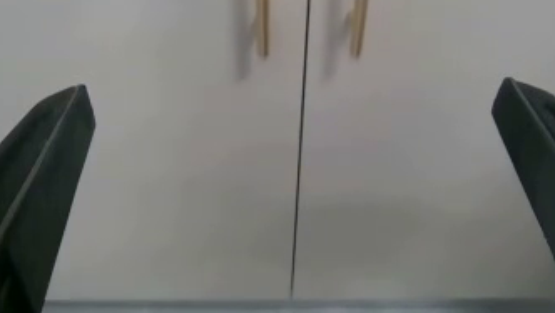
From the viewpoint of this photo, the point at x=507, y=307 is 90.7 cm away.
The point at x=178, y=278 sits 74.9 cm from the camera.
The camera depth at the point at x=283, y=166 is 59.7 cm.
A straight line from the point at x=283, y=166 to the point at x=507, y=307 would be 54.0 cm long.
Seen from the camera, the point at x=79, y=270 lies at a depth of 72.5 cm.
